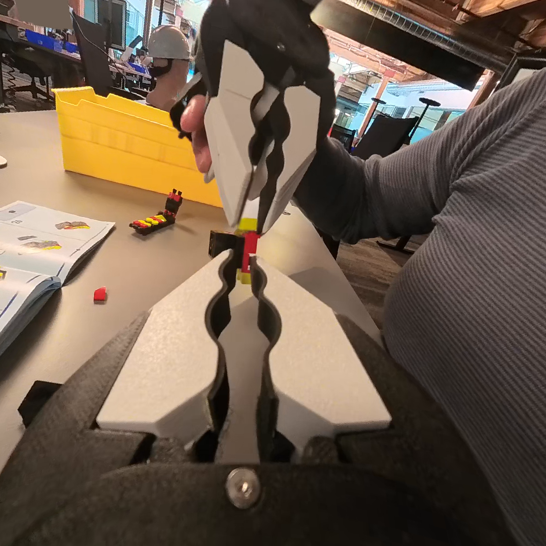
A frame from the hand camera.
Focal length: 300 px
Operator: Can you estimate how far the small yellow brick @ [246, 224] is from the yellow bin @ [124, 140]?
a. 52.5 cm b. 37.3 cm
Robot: b
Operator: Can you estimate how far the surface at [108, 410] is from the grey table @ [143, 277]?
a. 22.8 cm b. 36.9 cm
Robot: a
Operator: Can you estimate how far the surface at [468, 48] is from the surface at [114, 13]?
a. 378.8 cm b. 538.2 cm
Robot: b
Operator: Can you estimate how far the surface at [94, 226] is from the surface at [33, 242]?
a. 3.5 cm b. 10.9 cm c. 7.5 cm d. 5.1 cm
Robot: c
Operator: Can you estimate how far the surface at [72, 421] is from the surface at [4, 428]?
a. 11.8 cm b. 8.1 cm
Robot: a
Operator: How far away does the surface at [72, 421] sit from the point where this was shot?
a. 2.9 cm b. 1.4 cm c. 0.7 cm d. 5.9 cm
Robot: d
